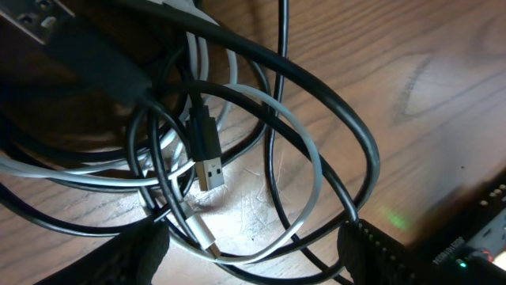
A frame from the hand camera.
Prompt: Say the move that gets the fingers lined up with the plug @ (201,123). I need it in meters. No need to be exact.
Response: left: 0.02 m, then up: 0.03 m

